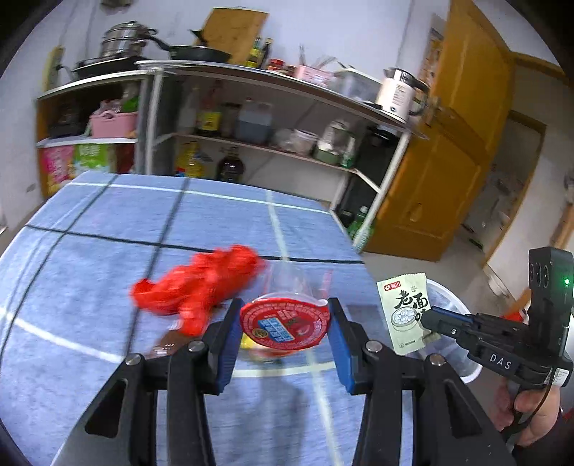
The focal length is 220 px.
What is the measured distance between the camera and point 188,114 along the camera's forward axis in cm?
81.9

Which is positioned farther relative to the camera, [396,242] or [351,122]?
[396,242]

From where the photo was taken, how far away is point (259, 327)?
10.9cm

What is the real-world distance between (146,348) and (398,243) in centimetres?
135.5

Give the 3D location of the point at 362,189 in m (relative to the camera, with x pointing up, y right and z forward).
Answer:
(0.310, 0.434, 1.137)

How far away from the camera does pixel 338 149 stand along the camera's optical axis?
3.396ft

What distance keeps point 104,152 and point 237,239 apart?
0.884m

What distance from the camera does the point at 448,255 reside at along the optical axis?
1628mm

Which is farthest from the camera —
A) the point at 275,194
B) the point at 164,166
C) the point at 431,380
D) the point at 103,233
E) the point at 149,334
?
the point at 164,166

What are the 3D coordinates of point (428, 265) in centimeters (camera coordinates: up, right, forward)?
(-14.2, 103.9, 133.4)

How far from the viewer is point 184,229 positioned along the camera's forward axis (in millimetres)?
286

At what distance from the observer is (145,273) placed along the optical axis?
0.207 m

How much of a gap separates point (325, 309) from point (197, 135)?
41.55 inches

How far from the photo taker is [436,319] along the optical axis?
0.526 ft

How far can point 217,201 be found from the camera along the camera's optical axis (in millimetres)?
368

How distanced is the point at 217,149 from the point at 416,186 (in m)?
1.075

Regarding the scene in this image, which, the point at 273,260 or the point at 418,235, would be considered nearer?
the point at 273,260
